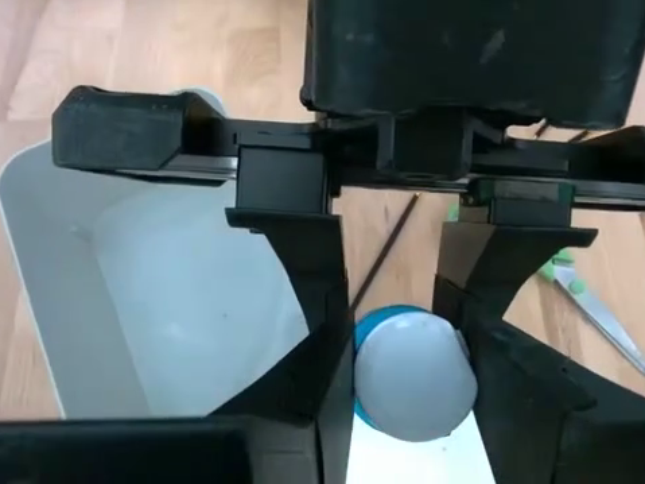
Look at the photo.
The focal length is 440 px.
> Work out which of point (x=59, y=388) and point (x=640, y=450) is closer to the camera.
point (x=640, y=450)
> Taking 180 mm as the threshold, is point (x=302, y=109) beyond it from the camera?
yep
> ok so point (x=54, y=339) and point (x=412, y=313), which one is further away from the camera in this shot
point (x=54, y=339)
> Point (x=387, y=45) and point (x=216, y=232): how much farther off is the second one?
270 mm
